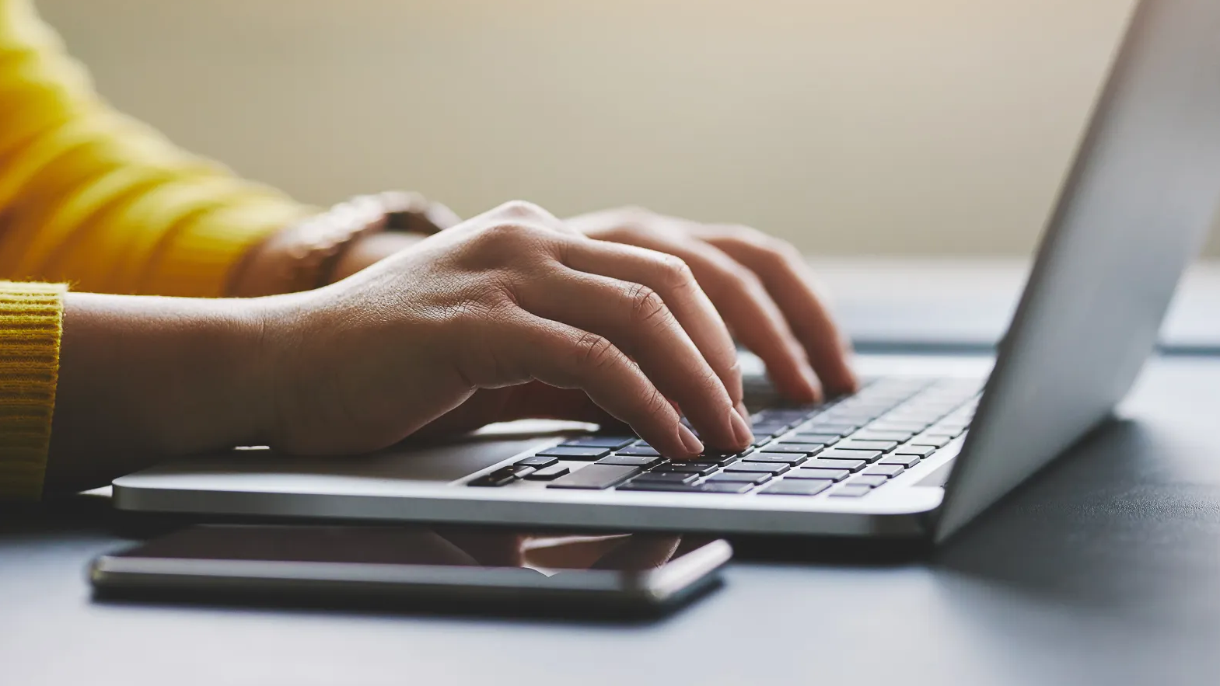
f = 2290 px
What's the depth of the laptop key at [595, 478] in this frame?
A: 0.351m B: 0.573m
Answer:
B: 0.573m
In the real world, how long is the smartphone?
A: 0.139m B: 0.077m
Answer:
A: 0.139m
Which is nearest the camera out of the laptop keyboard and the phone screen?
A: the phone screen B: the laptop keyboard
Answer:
A: the phone screen
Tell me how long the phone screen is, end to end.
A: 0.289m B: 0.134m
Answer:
B: 0.134m
